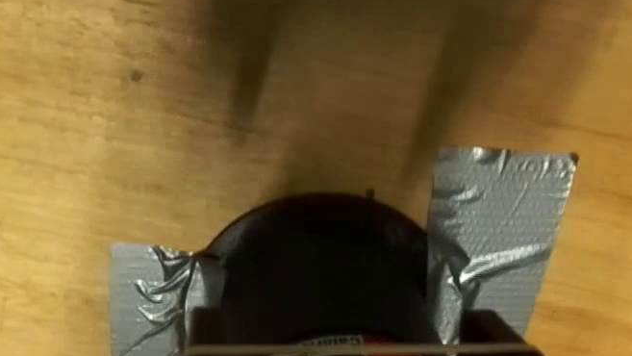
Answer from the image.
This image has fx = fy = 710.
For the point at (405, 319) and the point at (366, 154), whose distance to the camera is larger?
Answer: The more distant is the point at (366, 154).
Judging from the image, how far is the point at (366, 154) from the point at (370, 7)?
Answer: Close to 50 mm.
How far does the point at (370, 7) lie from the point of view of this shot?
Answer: Maybe 235 mm.
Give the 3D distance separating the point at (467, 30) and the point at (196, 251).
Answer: That's roughly 121 mm.
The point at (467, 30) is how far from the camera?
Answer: Its depth is about 241 mm.
